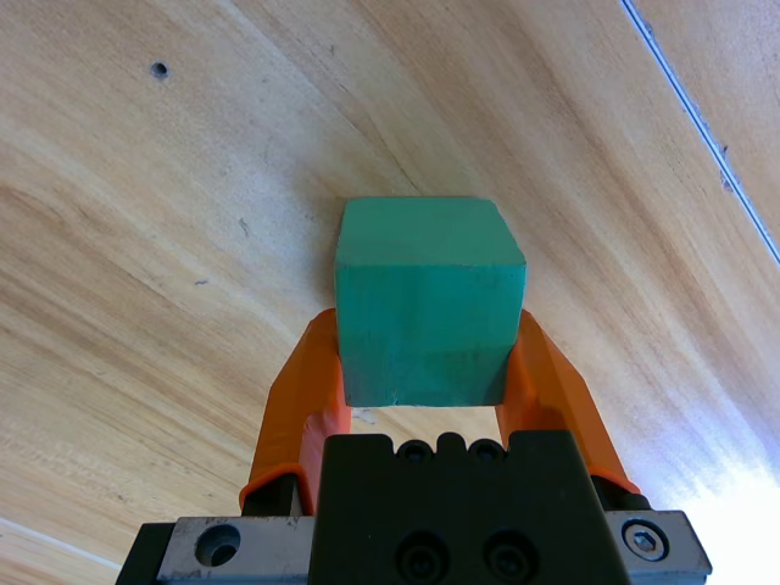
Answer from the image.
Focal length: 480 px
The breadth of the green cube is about 3.9 cm.
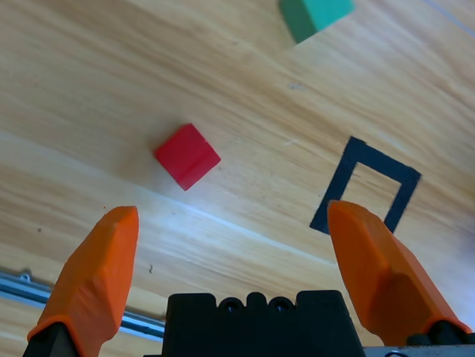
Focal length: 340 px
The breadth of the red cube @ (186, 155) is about 4.0 cm.
